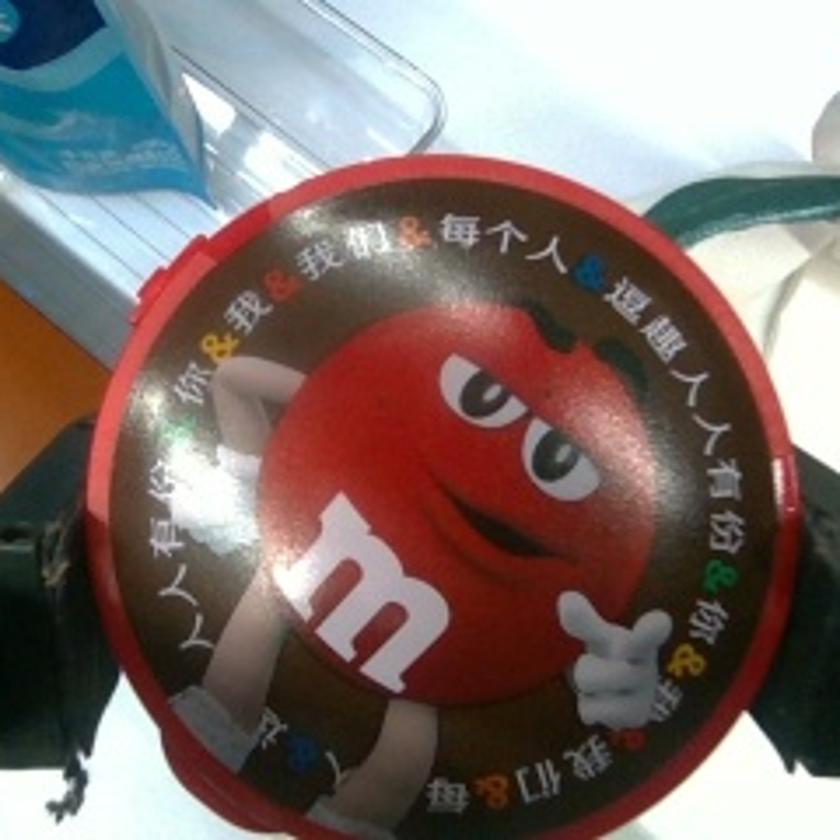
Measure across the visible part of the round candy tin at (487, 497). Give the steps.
True size ~ 7.2 cm
Edges: (89, 497), (796, 497)
Size in pixels = 796 - 89 = 707 px
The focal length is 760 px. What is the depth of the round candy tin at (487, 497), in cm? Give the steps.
Depth = focal length * true size / size in pixels = 760 * 7.2 / 707 = 7.7 cm
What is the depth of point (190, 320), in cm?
7.8
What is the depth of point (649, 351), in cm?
7.7
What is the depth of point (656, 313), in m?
0.077
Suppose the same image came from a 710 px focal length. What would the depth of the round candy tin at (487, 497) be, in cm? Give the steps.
Depth = focal length * true size / size in pixels = 710 * 7.2 / 707 = 7.2 cm
